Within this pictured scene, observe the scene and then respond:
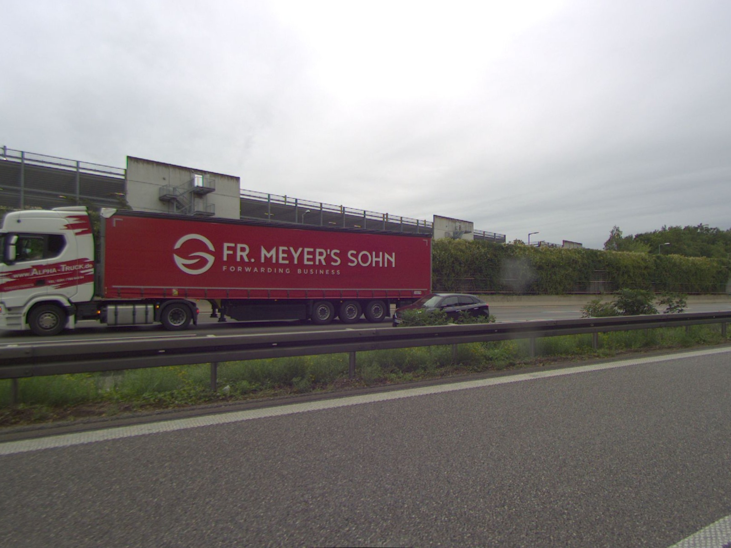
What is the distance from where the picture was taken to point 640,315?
397 inches

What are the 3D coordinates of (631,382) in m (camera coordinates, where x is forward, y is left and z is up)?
(6.49, -3.83, -1.51)

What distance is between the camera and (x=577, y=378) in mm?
6670

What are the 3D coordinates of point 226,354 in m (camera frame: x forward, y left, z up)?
(5.40, 1.67, -0.93)

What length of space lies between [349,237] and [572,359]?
1234cm

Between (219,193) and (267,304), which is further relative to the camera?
(219,193)

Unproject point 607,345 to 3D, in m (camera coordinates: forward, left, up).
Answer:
(9.78, -5.26, -1.48)

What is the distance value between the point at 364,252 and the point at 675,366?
1336 centimetres

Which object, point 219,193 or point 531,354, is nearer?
point 531,354

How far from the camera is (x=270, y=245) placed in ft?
57.6

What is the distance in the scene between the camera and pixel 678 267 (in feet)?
164

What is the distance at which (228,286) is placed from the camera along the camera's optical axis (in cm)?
1685

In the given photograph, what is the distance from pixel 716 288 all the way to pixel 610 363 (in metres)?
60.5

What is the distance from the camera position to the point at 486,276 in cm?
3635

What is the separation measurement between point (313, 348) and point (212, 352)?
1.30 m

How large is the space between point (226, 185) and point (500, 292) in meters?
39.3

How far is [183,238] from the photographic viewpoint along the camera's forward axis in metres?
16.0

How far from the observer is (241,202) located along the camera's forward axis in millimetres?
63235

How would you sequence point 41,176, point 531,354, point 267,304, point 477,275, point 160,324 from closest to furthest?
point 531,354 → point 160,324 → point 267,304 → point 477,275 → point 41,176

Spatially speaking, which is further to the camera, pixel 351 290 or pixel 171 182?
pixel 171 182

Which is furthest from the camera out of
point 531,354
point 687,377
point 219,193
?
point 219,193

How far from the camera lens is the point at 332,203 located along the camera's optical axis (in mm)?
70087

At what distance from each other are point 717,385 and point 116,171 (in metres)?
55.5
